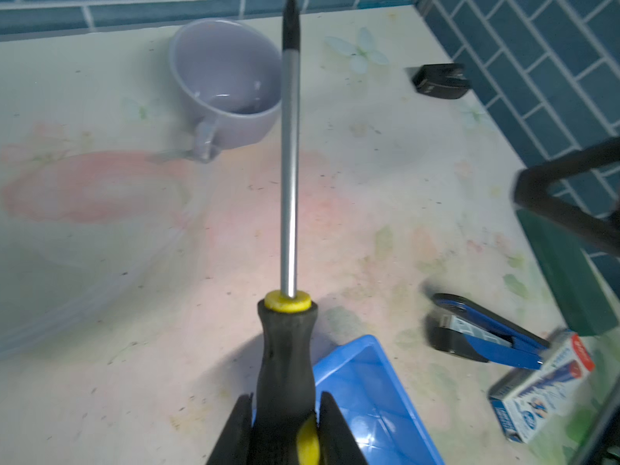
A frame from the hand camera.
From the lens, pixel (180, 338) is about 8.9 in away.
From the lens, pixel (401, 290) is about 13.2 in away.
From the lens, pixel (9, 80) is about 9.7 in away.
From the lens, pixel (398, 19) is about 21.3 in away.
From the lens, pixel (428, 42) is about 21.7 in away.
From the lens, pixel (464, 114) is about 20.4 in away.
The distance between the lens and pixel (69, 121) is 10.0 in.
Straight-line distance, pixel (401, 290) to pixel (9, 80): 19.0 in.
